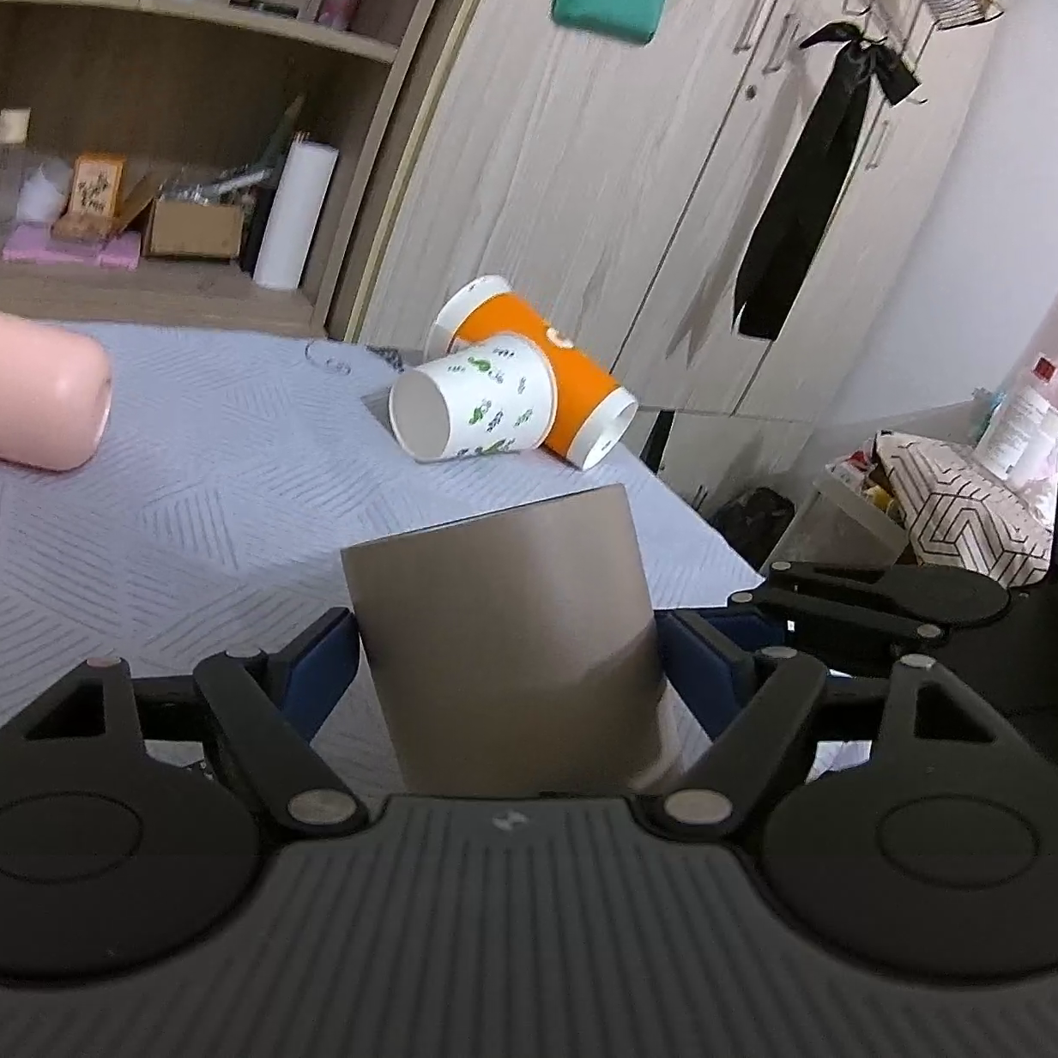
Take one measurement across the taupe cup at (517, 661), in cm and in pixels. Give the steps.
Actual span ≈ 6.4 cm
Endpoints: (377, 694), (656, 630)
Span in pixels = √((656 − 377)² + (694 − 630)²) = 286 px
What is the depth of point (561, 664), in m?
0.12
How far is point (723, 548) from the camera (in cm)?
41.7
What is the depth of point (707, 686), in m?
0.12
